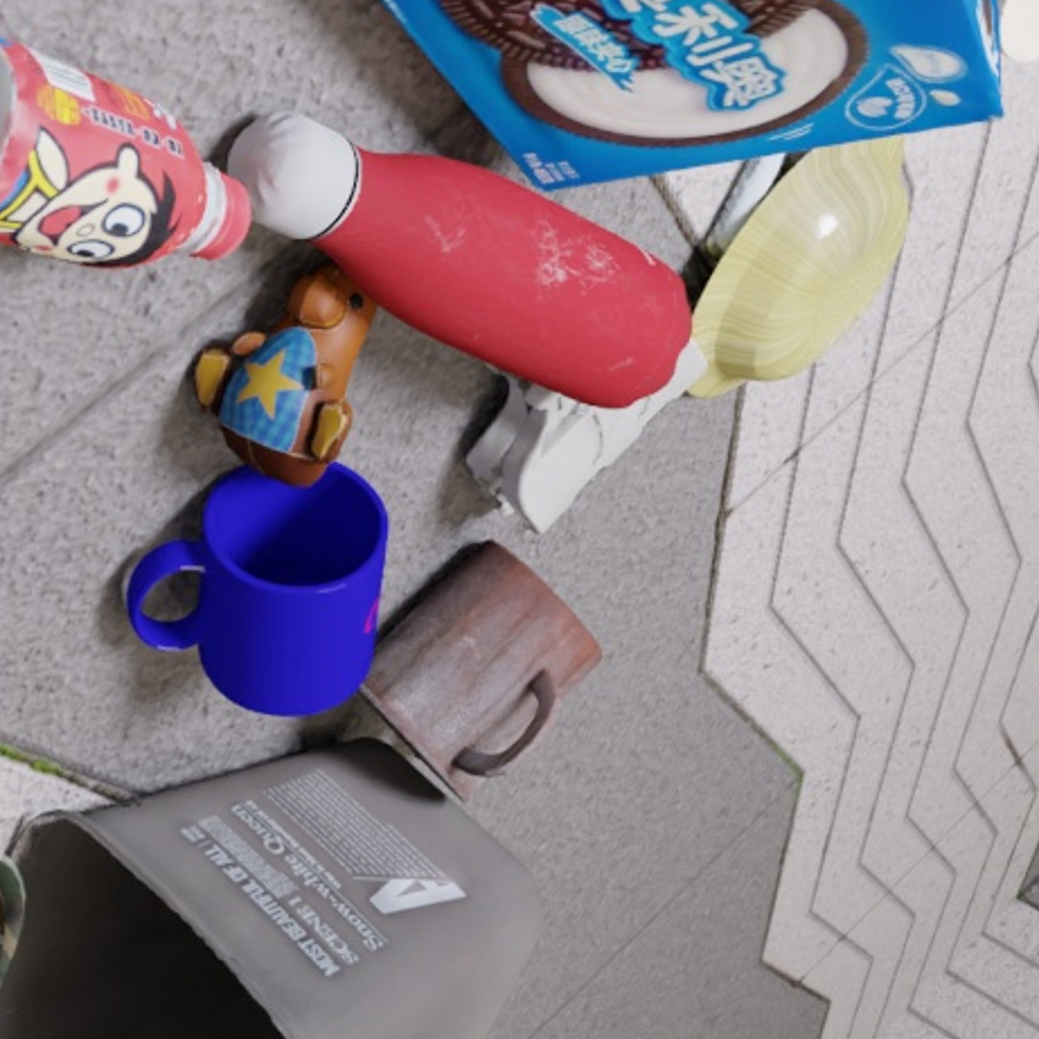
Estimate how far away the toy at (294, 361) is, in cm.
85.8
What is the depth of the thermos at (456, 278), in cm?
83.8
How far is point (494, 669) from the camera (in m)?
1.002
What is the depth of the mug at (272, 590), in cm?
89.9
